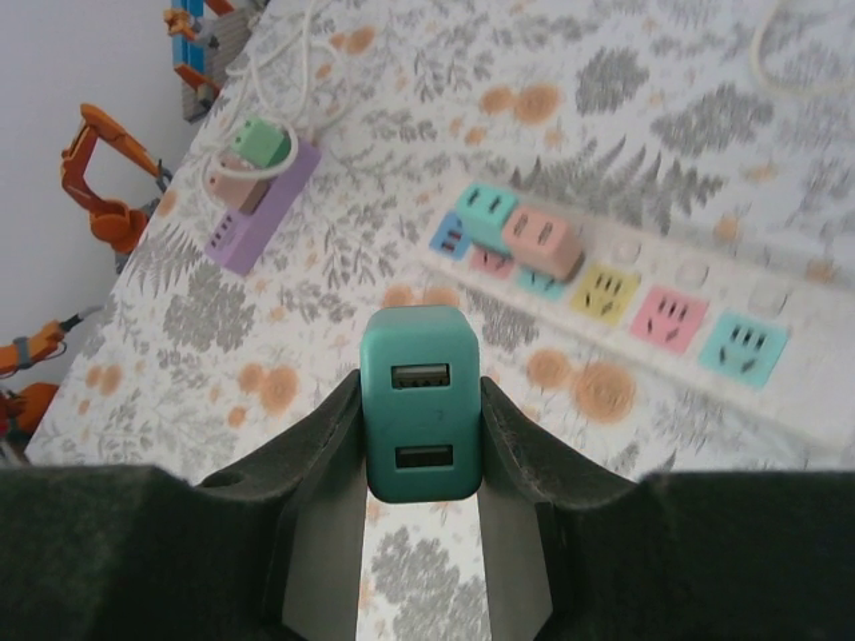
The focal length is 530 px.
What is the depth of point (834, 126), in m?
0.32
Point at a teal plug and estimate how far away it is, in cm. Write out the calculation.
Location: (420, 370)
Opposite edges: (363, 406), (480, 402)
Apparent size = √((480 − 363)² + (406 − 402)²) = 117 px
Physical size ≈ 2.5 cm
Distance from the camera = focal length × physical size / apparent size = 530 × 2.5 / 117 = 11.3 cm
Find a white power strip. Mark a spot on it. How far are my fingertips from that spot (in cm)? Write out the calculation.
Where the fingertips would meet: pixel (424, 386), depth ≈ 14.9 cm
White power strip: pixel (762, 339), depth ≈ 28.1 cm
Ahead = object depth − fingertip depth = 28.1 − 14.9 = 13.2 cm
Right of the fingertips ≈ 18.0 cm
Down from the fingertips ≈ -0.8 cm
Straight-line distance = √(ahead² + right² + down²) = √(13.2² + 18.0² + (-0.8)²) = 22.3 cm
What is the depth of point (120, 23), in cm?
67.0
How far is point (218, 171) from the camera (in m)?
0.50
